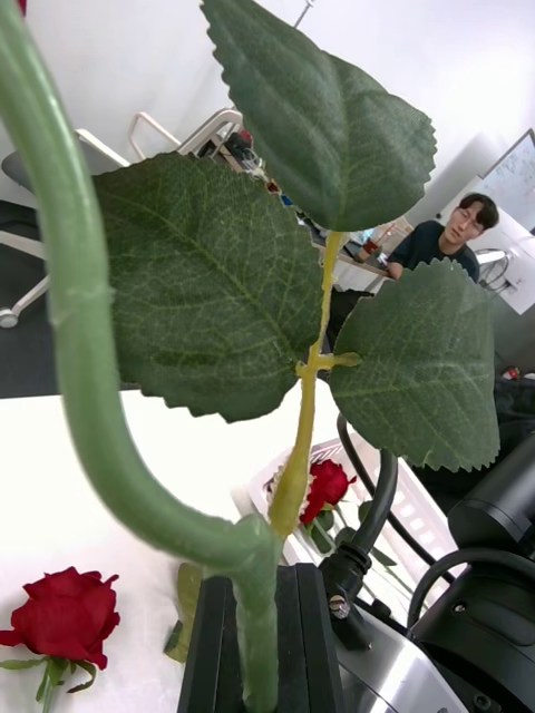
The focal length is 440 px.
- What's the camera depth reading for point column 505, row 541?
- About 8.1 inches
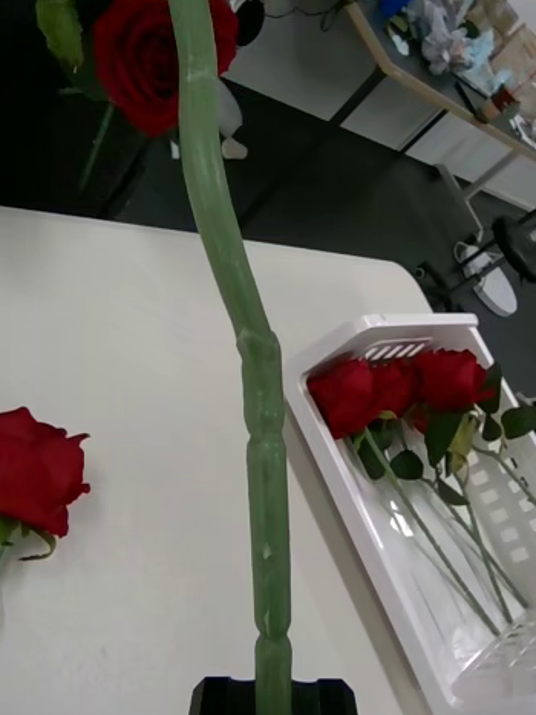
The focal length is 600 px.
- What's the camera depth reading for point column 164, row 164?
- About 80.3 inches
